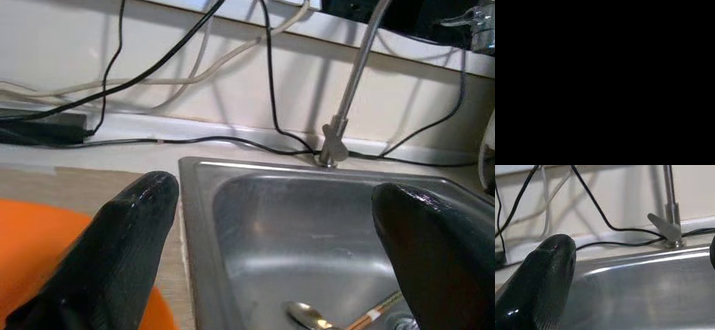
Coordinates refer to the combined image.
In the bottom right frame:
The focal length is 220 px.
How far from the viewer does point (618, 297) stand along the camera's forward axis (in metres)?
0.453

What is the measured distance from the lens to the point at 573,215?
0.533 meters

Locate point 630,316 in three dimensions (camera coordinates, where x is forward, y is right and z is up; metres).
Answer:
(0.464, 0.053, -0.138)

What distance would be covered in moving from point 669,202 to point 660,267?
5.13 inches

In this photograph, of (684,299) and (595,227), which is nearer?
(684,299)

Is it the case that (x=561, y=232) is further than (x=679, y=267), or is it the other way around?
(x=561, y=232)

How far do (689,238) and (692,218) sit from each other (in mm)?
54

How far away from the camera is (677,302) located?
44.5cm

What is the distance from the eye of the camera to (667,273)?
0.431 meters

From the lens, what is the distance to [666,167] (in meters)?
0.402

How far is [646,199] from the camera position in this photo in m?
0.496

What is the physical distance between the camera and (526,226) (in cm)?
55.2

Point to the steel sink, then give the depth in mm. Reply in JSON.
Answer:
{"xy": [671, 326], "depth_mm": 461}

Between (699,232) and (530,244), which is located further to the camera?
(530,244)

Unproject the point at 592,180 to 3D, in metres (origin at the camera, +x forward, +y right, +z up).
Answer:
(0.495, -0.028, 0.154)

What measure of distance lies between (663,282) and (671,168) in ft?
0.731

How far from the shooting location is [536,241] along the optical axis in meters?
0.563

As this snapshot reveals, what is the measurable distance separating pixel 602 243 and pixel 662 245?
14.3 centimetres
